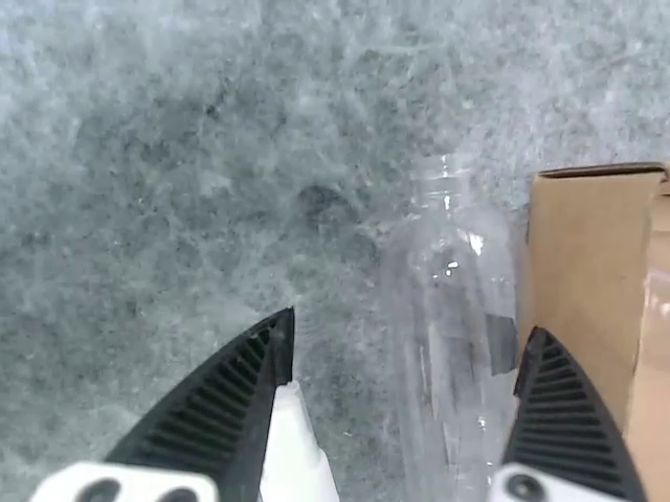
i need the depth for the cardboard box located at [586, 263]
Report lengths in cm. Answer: 13.5 cm
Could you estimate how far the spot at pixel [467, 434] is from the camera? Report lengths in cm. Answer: 16.6 cm
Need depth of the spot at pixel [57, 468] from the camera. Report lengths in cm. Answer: 13.9 cm
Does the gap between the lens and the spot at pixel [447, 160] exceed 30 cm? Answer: no
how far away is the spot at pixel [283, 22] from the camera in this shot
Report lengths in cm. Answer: 13.7 cm
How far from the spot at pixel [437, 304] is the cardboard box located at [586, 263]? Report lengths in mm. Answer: 46 mm
